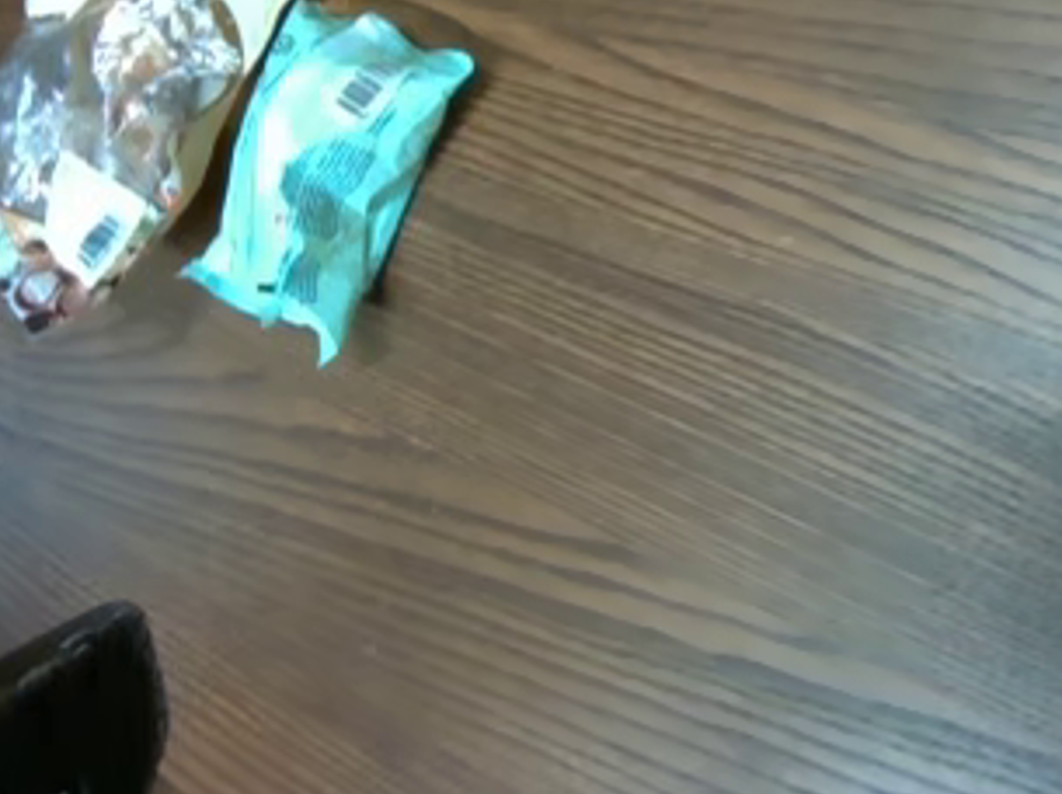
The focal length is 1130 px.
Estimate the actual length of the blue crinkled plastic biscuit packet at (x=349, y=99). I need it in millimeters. 120 millimeters
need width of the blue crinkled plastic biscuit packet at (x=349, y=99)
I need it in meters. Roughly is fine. 0.06 meters
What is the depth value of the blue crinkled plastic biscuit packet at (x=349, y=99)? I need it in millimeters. 399 millimeters
